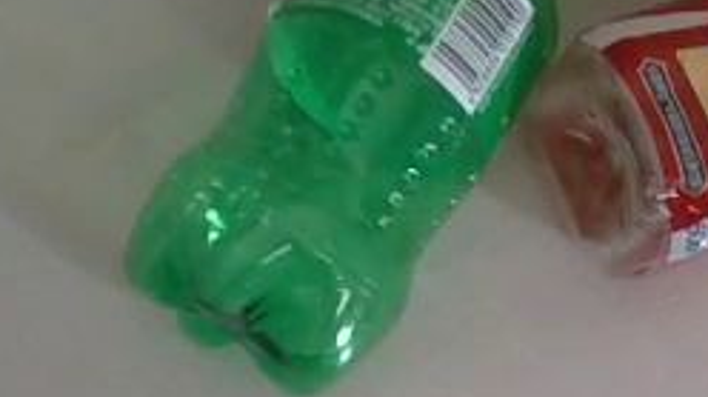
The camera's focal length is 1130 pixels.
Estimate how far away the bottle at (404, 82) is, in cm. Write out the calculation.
Physical size: about 5.7 cm
Endpoints: (283, 2), (497, 144)
Apparent size = sqrt((497 - 283)^2 + (144 - 2)^2) = 257 px
Distance from the camera = focal length * physical size / apparent size = 1130 * 5.7 / 257 = 25.1 cm
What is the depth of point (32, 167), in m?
0.28
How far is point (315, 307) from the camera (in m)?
0.24
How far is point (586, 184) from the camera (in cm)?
28.1
